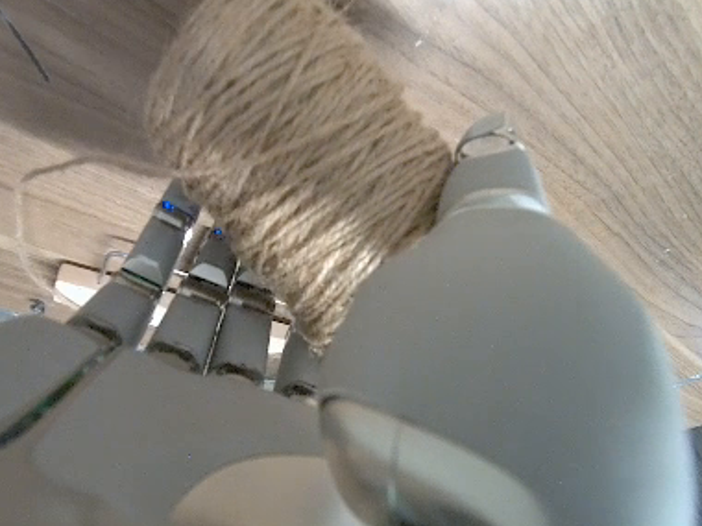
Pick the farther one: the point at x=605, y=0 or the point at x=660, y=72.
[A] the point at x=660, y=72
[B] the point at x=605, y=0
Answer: [A]
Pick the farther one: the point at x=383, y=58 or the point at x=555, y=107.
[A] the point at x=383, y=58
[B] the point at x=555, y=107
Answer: [B]
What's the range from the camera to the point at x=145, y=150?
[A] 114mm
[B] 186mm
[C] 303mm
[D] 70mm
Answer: [B]
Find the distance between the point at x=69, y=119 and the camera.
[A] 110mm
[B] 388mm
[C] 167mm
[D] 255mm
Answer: [C]
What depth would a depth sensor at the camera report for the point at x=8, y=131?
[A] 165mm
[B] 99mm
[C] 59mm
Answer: [A]
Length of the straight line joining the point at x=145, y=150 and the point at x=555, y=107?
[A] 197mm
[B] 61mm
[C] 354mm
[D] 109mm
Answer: [A]
